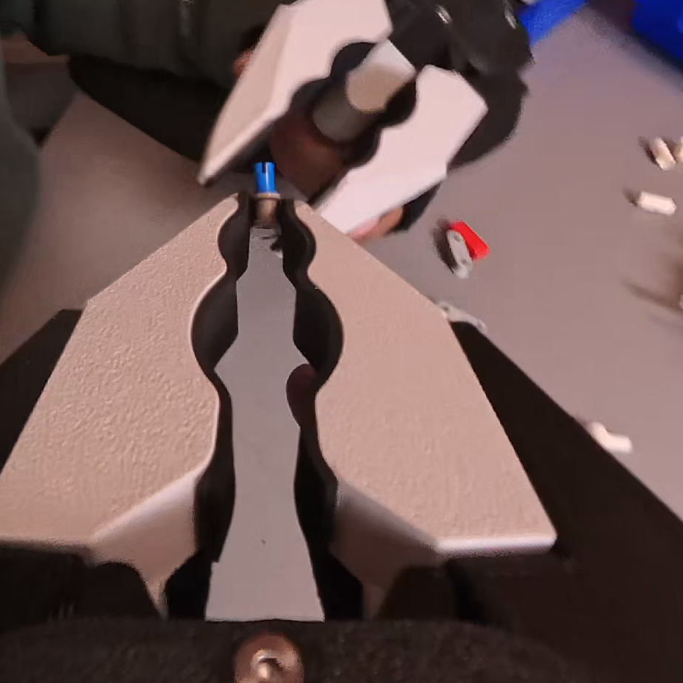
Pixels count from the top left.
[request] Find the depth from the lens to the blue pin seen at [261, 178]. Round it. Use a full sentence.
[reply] The range from the camera to the blue pin seen at [261, 178] is 0.14 m.
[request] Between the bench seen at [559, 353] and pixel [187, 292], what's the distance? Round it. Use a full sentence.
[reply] The distance separating the bench seen at [559, 353] and pixel [187, 292] is roughly 0.22 m.
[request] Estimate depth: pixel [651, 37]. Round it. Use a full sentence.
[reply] From where the picture was taken, pixel [651, 37] is about 0.45 m away.
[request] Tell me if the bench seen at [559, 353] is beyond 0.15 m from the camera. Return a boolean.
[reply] True
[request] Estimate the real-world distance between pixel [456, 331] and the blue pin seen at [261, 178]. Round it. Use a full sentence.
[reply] Pixel [456, 331] and the blue pin seen at [261, 178] sit about 0.07 m from each other.
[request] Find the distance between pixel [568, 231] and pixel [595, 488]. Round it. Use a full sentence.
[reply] Pixel [595, 488] lies at a distance from pixel [568, 231] of about 0.28 m.
